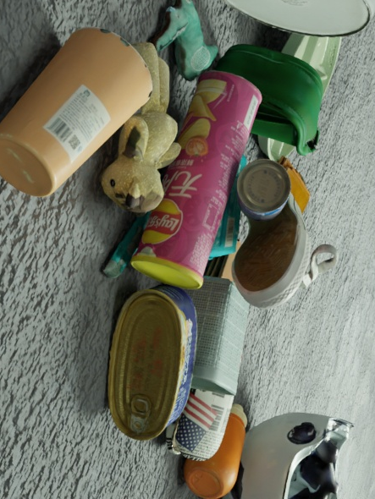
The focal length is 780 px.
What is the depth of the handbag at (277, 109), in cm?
88.1
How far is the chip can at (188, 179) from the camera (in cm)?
76.8
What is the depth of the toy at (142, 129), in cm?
70.0
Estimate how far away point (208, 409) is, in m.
0.86
